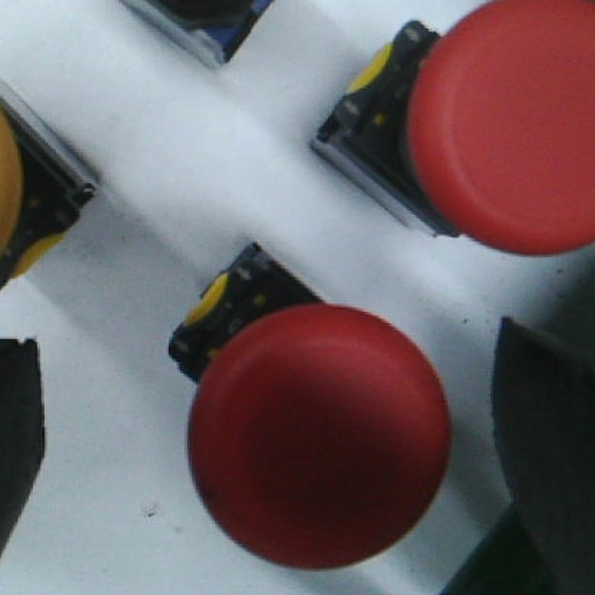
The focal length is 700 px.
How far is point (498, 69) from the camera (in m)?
0.099
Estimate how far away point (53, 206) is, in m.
0.130
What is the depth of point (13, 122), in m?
0.132
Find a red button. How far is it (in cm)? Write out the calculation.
Location: (318, 441)
Opposite edges: (318, 305), (318, 567)
Size in the image = 567 − 305 = 262 px
Actual size ≈ 3.7 cm
Distance from the camera = focal length × actual size ÷ size in the image = 700 × 3.7 ÷ 262 = 9.9 cm
